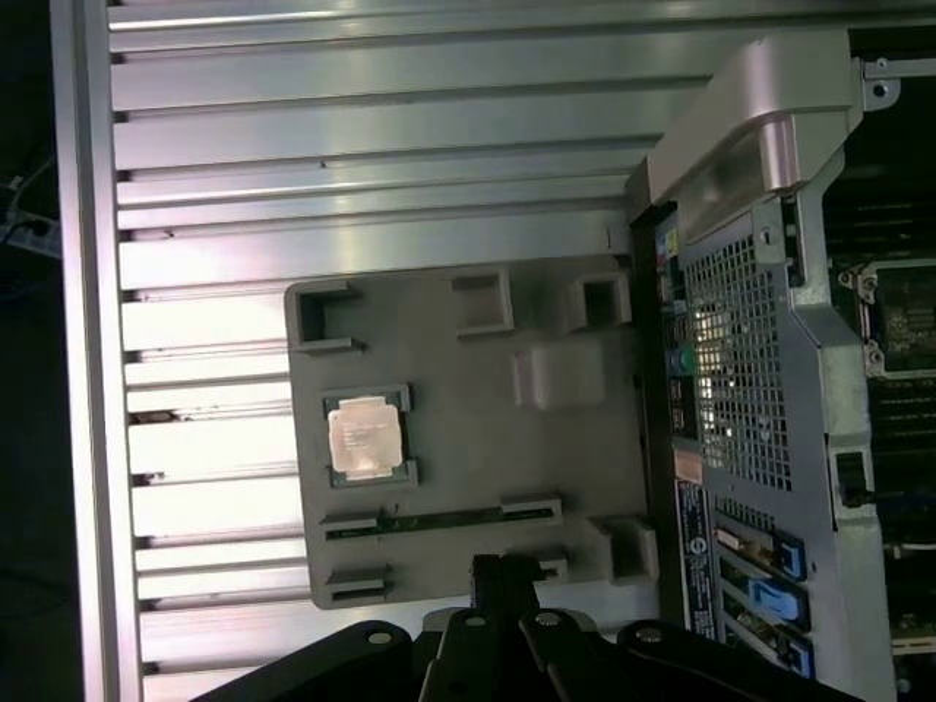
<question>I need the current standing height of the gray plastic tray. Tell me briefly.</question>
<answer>I'd say 14.3 cm.</answer>
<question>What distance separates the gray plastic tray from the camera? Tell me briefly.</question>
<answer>Approximately 37.0 cm.</answer>
